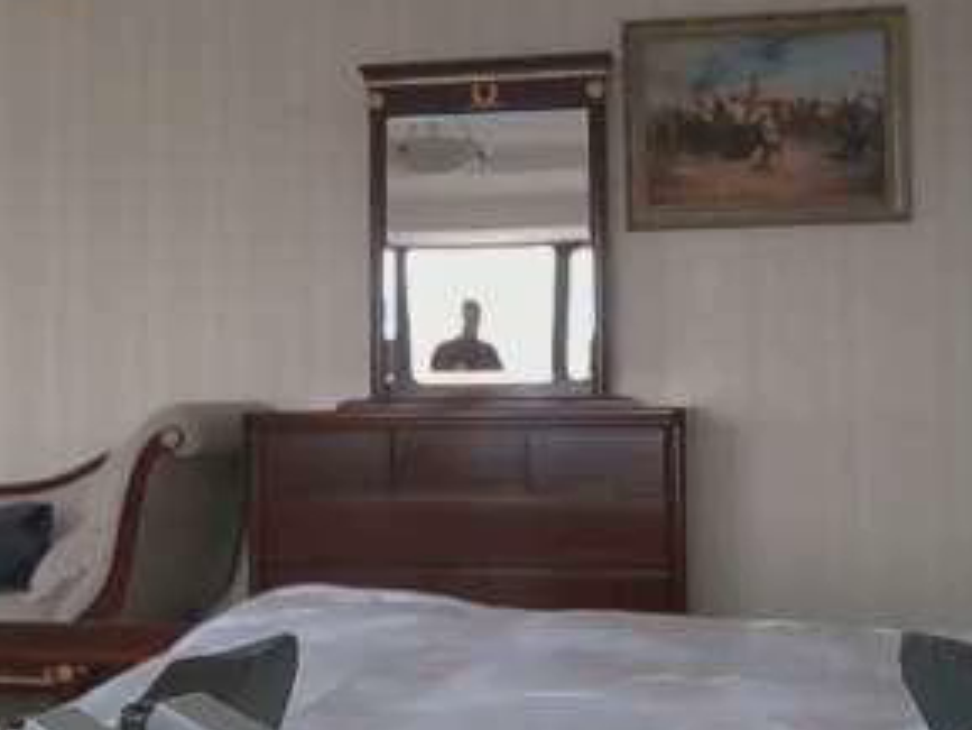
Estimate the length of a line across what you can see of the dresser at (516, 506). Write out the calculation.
Actual span ~ 113.2 cm
Edge pixels: (250, 506), (681, 506)
Span in the image = 681 - 250 = 431 px
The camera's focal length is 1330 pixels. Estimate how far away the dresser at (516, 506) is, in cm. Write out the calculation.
Depth = focal length * actual span / span in the image = 1330 * 113.2 / 431 = 349.3 cm
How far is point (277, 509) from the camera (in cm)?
350.1
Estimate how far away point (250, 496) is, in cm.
357.0
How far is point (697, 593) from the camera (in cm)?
378.9
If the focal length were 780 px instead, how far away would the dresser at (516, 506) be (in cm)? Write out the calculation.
Depth = focal length * actual span / span in the image = 780 * 113.2 / 431 = 204.9 cm
